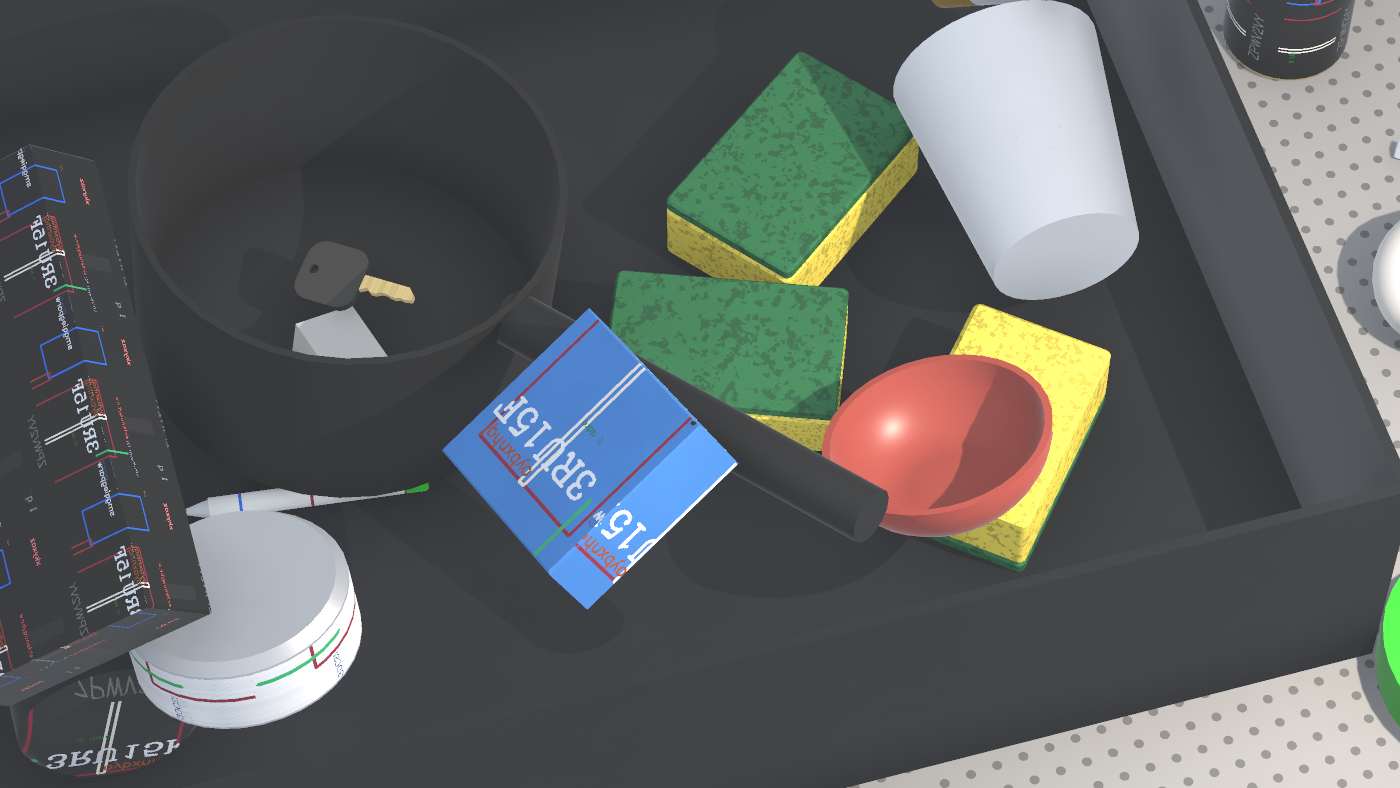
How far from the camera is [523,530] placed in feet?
5.168

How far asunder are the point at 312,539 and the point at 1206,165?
40.2cm

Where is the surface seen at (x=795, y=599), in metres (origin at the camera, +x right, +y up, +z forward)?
(0.037, -0.080, 1.690)

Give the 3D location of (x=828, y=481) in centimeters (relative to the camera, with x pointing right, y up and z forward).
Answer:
(4.7, -3.2, 158.1)

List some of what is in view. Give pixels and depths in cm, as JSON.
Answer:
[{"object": "key", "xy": [342, 278], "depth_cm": 172.7}, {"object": "sponge", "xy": [793, 179], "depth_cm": 175.6}]

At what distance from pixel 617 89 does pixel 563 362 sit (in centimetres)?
24.8

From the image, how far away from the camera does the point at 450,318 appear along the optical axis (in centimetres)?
175.1

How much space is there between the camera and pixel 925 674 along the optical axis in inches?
62.63

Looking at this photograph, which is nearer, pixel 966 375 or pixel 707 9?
pixel 966 375

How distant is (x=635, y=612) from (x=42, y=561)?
0.846 ft

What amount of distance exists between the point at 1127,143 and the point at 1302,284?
0.618 feet

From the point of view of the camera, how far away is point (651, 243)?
5.851 ft

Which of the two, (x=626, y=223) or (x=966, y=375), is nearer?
(x=966, y=375)

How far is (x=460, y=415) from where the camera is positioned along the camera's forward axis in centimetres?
168.0

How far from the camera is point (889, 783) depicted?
164.9 cm

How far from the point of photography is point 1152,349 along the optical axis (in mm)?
1754

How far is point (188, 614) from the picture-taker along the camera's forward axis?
5.042 ft

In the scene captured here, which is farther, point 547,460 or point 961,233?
point 961,233
